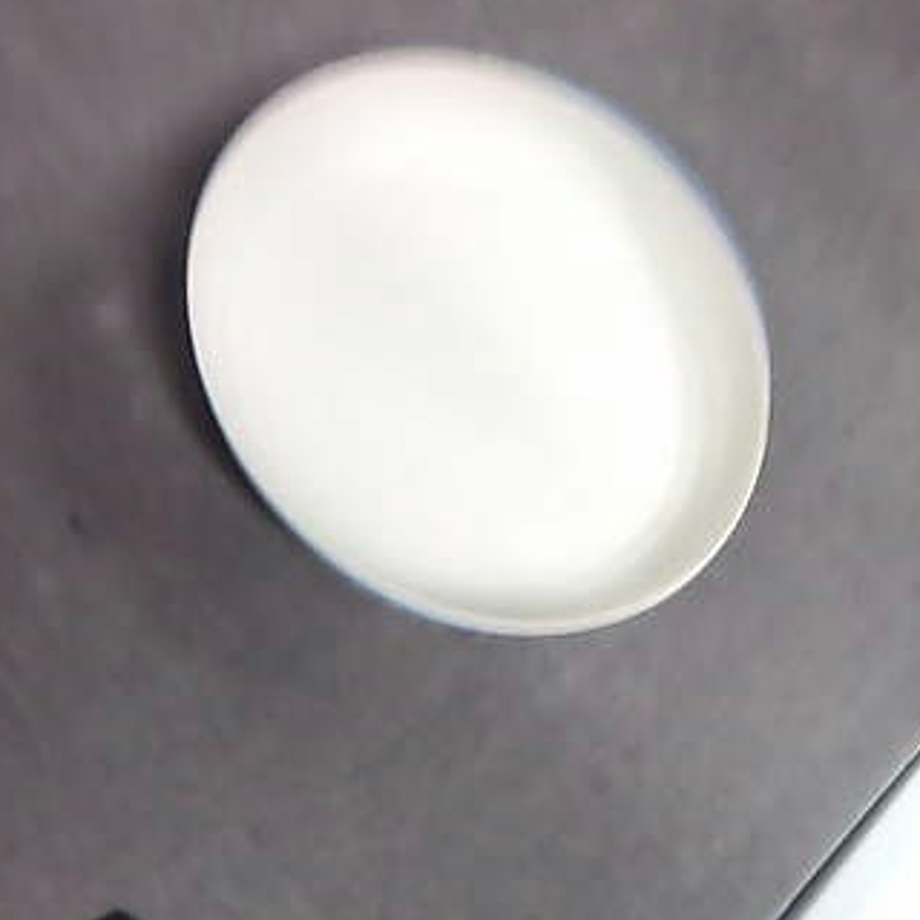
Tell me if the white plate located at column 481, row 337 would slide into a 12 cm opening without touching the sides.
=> no
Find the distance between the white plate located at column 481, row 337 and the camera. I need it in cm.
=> approx. 46.2 cm
